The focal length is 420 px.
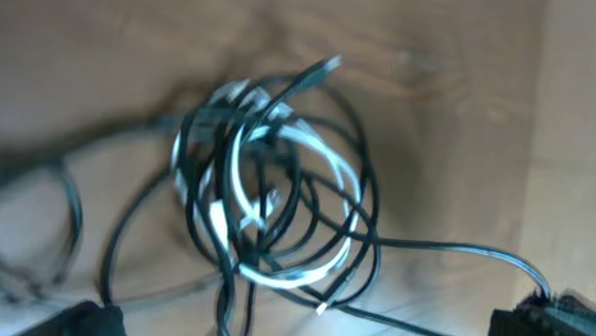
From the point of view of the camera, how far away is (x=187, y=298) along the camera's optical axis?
0.262 meters

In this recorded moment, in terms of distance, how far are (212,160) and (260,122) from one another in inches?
1.55

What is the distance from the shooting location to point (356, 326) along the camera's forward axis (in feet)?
1.339

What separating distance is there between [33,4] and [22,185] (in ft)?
0.266

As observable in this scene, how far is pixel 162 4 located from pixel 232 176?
0.103m

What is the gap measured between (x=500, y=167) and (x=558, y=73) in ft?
0.870

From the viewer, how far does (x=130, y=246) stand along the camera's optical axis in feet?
0.760

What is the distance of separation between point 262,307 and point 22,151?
0.624 ft

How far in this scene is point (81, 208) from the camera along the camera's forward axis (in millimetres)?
211

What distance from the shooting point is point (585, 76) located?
766 mm

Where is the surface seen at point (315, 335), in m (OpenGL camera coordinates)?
(0.016, -0.147, -0.360)

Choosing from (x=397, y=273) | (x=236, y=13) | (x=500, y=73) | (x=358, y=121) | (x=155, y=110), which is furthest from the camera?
(x=500, y=73)

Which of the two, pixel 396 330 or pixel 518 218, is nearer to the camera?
pixel 396 330

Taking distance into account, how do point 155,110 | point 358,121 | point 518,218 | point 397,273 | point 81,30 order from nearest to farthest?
1. point 81,30
2. point 155,110
3. point 358,121
4. point 397,273
5. point 518,218

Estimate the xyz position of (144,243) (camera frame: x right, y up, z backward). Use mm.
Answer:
(-87, -43, -238)

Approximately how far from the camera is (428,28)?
0.462m

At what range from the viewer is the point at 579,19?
30.27 inches

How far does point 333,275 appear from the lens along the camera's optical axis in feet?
1.218

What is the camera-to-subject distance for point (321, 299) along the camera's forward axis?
14.16 inches

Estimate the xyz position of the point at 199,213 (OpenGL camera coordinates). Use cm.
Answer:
(-5.7, -2.7, -24.4)

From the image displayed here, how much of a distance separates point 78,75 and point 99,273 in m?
0.102

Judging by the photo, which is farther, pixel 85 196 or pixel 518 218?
pixel 518 218
